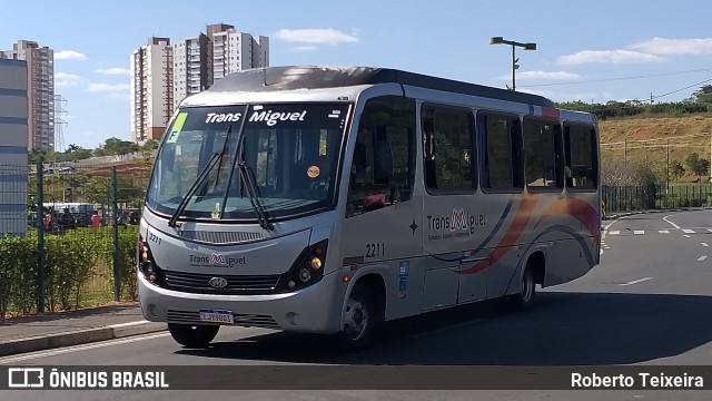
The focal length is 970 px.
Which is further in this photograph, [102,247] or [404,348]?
[102,247]

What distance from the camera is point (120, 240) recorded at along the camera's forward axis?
15.9 m

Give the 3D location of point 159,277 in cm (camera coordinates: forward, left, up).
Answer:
(1065, 216, -85)

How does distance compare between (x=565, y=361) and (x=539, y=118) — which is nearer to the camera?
(x=565, y=361)

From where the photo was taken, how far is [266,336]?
12484mm

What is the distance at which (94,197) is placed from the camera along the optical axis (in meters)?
16.0

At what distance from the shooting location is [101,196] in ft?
51.6

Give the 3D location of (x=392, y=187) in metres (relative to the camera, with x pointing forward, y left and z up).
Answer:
(11.30, -0.42, 0.15)

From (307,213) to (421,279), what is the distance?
2460 mm

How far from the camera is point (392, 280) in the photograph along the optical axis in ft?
37.4

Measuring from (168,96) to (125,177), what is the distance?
2662 centimetres

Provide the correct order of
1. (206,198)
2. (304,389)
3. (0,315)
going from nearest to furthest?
(304,389) → (206,198) → (0,315)

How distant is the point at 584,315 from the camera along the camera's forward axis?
14.9 meters

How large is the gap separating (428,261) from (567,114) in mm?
5691

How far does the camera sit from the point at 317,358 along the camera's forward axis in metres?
10.8

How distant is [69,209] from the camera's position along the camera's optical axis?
15.7 metres

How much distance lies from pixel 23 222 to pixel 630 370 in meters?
9.31

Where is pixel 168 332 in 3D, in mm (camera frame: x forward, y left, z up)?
(13094, 2533, -1781)

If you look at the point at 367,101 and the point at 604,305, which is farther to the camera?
the point at 604,305

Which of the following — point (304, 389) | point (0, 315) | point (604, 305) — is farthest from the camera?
point (604, 305)

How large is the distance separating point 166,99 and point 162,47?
812cm

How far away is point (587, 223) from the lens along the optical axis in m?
17.6

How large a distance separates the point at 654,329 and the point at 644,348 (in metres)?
1.86
